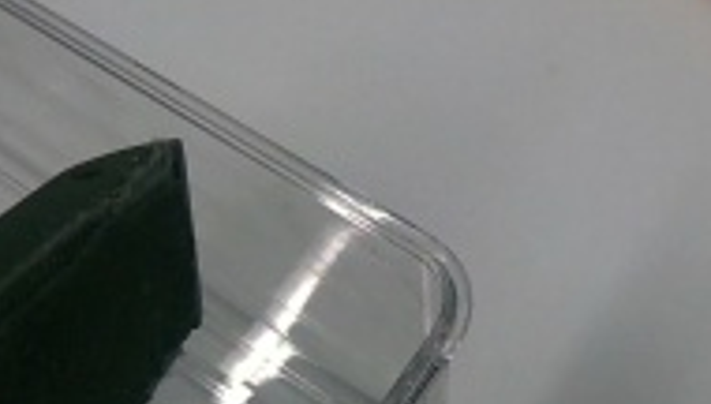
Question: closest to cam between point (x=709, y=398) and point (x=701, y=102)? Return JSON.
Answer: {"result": "point (x=709, y=398)"}

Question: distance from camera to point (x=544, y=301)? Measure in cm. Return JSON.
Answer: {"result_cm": 17.9}

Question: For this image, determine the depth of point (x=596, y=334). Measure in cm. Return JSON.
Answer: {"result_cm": 17.3}

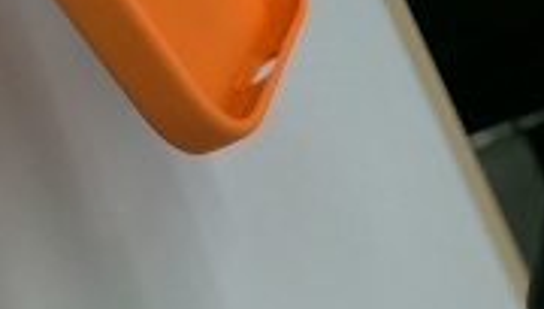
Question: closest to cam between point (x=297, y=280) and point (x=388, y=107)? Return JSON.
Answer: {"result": "point (x=297, y=280)"}

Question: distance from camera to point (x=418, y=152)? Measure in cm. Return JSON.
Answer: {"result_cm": 36.0}

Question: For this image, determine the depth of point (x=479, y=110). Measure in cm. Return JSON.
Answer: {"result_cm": 156.3}

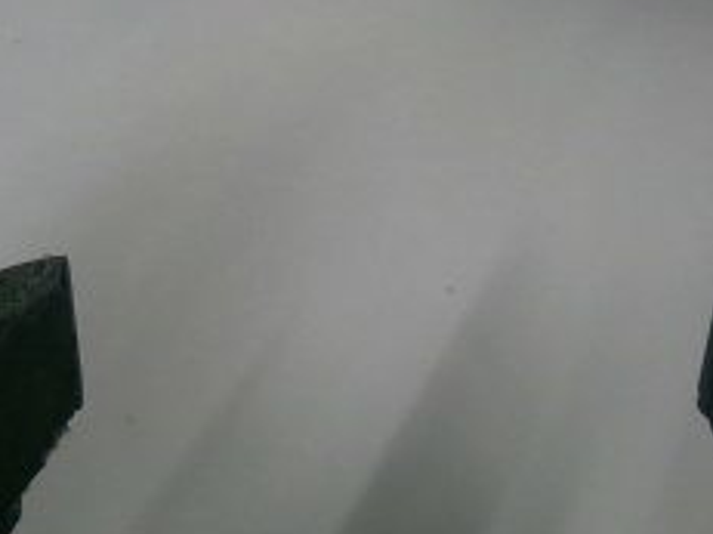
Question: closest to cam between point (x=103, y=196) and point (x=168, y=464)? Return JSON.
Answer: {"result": "point (x=168, y=464)"}

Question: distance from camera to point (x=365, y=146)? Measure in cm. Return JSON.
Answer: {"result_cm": 16.6}

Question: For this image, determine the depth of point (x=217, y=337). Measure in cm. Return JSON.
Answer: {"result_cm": 13.8}

